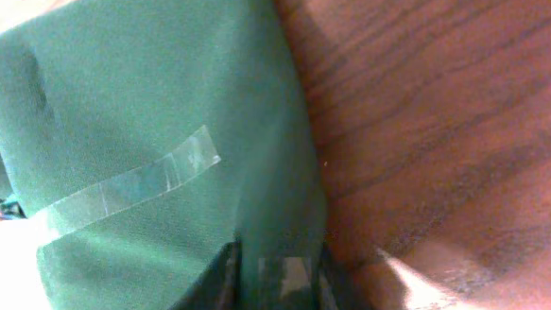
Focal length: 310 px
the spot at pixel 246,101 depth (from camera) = 4.3 inches
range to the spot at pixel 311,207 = 3.9 inches
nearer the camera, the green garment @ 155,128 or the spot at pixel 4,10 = the green garment @ 155,128
